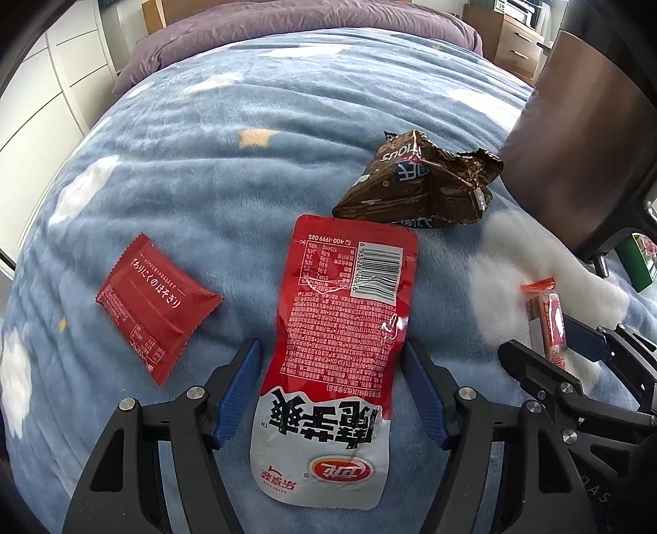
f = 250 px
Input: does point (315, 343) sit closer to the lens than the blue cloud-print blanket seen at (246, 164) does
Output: yep
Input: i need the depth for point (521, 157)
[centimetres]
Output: 14.5 cm
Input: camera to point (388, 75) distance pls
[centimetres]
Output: 25.7 cm
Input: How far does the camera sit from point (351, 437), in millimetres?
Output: 85 mm
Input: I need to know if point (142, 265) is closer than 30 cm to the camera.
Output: yep
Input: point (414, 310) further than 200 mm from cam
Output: nope
